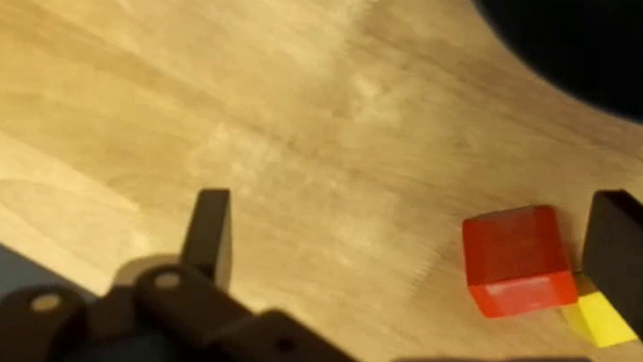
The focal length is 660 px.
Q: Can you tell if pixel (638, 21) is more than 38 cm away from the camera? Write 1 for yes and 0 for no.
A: 0
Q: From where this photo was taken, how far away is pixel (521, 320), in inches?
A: about 12.7 in
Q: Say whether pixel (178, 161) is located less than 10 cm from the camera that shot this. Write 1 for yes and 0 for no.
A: 0
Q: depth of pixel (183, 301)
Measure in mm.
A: about 108 mm
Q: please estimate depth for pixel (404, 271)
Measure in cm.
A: about 32.7 cm
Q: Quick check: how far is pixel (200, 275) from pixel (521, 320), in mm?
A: about 243 mm
